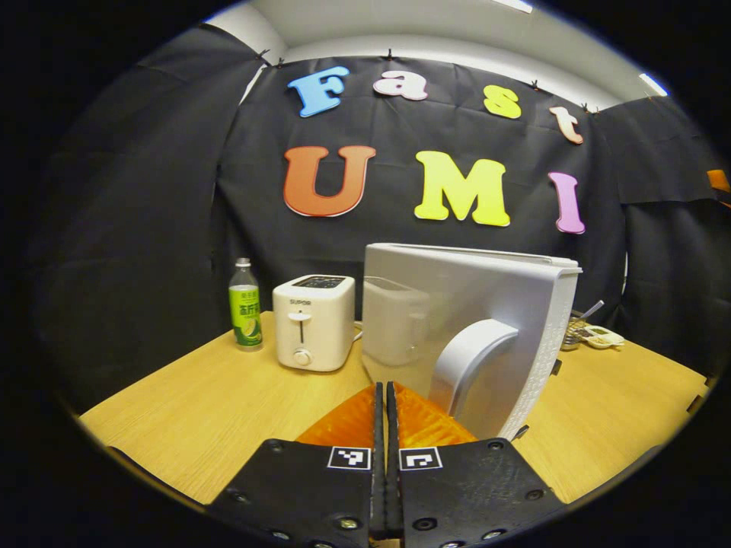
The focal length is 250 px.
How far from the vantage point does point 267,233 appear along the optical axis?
0.74 metres

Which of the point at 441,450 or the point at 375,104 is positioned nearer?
the point at 441,450

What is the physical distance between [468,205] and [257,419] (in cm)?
84.6

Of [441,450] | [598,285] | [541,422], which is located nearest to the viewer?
[441,450]

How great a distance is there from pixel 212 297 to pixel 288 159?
1.965 feet

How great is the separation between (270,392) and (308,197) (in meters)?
0.65

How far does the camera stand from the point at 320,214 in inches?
29.48

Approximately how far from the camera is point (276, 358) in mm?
416

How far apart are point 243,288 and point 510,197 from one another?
871mm

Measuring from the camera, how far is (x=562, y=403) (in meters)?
0.23

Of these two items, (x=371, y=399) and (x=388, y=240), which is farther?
(x=388, y=240)

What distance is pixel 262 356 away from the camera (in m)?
0.42

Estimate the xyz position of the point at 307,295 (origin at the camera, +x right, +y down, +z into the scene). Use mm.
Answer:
(-90, 37, 364)

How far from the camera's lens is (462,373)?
10.7 cm

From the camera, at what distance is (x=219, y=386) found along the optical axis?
29.3 cm

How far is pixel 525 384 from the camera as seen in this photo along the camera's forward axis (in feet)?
0.33

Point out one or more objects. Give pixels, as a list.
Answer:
- microwave door [470,304]

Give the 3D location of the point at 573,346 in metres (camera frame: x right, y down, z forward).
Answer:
(0.493, 0.200, 0.399)
